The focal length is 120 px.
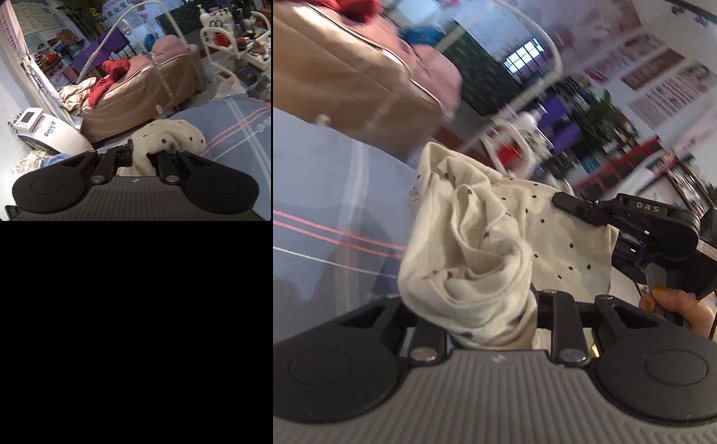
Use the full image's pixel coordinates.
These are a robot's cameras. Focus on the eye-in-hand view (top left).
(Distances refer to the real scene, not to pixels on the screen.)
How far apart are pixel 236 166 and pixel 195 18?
348.2cm

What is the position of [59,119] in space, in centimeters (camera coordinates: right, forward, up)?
(-81.8, 118.9, -9.3)

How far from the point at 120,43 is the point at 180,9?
2.049 m

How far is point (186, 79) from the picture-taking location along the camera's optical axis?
3.446 feet

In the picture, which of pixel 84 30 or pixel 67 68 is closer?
pixel 67 68

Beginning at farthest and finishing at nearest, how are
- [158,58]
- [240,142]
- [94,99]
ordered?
[94,99], [158,58], [240,142]

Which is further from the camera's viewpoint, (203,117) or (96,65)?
(96,65)

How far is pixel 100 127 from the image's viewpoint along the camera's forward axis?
4.458ft

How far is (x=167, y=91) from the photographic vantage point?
3.549 feet

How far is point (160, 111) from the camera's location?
1.180 meters

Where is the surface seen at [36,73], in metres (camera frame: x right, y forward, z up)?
(-1.060, 1.005, 0.397)

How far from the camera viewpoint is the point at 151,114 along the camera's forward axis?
1.230 metres

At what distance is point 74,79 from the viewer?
203.1 centimetres

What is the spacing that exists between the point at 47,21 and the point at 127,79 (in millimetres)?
2675

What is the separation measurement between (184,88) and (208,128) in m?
0.891

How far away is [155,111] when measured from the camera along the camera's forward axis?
121.2 centimetres

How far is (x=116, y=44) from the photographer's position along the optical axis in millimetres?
1742
